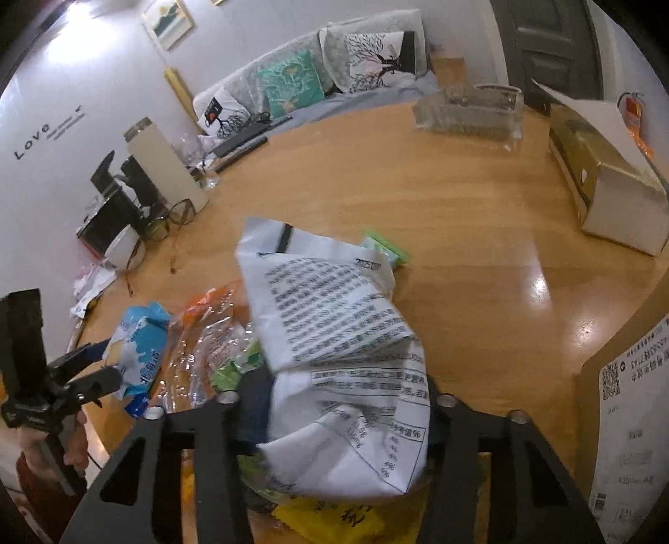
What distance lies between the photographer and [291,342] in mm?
90

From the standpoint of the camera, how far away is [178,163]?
0.34 meters

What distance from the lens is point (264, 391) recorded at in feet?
0.28

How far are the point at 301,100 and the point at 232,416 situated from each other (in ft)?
5.13

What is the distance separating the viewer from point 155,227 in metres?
0.41

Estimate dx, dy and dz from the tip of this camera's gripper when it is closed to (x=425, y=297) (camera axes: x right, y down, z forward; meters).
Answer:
(0.056, -0.029, 0.024)

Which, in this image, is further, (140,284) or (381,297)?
(140,284)

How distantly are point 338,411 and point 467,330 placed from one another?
9.1cm

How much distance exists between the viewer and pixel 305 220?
25.2cm

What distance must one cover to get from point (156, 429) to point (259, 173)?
42.4 centimetres

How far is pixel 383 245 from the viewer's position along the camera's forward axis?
0.17 meters

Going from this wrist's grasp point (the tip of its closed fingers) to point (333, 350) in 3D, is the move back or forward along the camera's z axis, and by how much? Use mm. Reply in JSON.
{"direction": "back", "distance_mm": 44}

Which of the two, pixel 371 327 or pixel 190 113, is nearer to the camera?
pixel 371 327

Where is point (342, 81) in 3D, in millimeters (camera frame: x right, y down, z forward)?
(53, -1157, 1132)

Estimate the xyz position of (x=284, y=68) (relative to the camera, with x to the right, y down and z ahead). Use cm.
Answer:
(-27.8, -124.6, 107.0)

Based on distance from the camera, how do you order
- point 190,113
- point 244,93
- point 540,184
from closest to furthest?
point 540,184 < point 244,93 < point 190,113

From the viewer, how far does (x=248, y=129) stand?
4.310 feet

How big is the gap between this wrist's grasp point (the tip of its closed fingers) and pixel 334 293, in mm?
46

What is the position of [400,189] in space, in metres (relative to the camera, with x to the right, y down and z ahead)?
(0.065, -0.092, 0.231)

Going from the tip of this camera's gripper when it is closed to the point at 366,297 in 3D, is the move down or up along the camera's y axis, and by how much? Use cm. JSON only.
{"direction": "up", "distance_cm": 3.2}

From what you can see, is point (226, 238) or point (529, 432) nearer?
point (529, 432)

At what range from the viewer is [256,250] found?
114mm

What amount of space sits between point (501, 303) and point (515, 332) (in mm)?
21

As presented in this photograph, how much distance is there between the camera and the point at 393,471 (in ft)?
0.21

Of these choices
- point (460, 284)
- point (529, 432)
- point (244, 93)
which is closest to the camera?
point (529, 432)

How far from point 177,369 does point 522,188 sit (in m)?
0.32

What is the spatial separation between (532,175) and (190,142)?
582 mm
